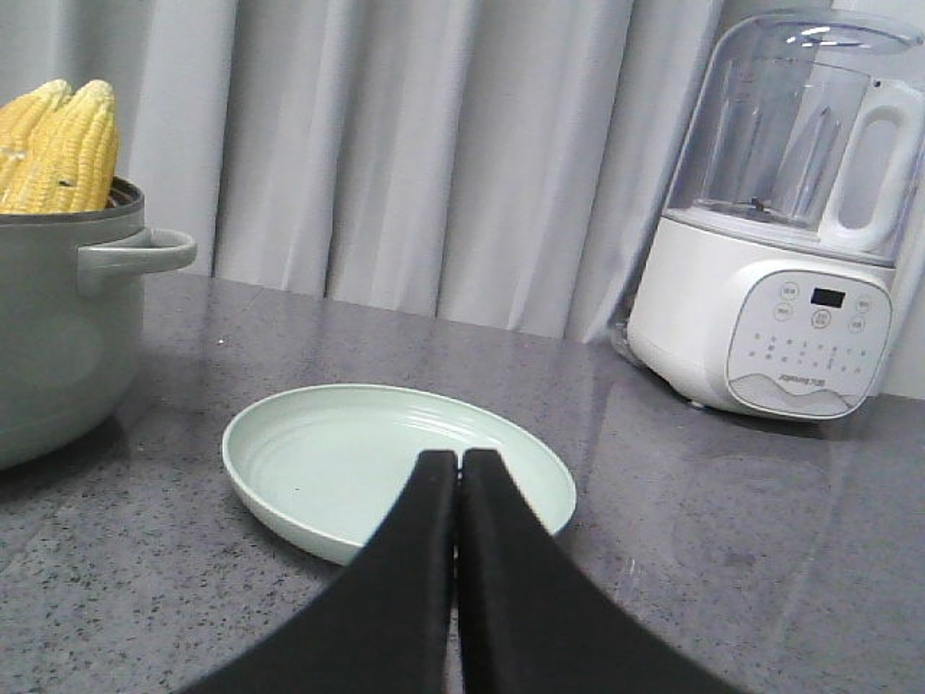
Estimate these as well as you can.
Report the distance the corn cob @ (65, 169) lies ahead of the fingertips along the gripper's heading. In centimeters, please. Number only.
30.0
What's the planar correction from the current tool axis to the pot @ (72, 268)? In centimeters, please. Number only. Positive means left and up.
(18.0, -2.5)
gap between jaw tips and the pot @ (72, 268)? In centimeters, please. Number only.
28.8
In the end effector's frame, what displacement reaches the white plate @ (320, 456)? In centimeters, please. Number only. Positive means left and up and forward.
(8.3, -15.7, 27.1)
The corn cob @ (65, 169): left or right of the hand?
left
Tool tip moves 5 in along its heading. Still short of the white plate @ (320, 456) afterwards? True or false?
true
